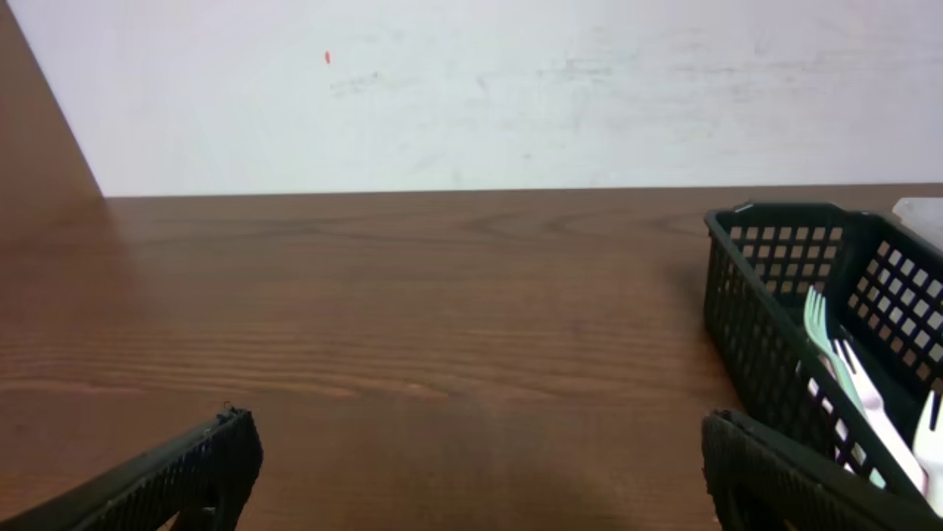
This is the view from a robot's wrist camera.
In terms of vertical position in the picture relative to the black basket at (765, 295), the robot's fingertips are further down.
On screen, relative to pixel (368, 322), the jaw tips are lower.
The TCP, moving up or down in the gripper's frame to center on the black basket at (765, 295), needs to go 5.8 centimetres down.
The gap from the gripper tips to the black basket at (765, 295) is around 23.4 centimetres.
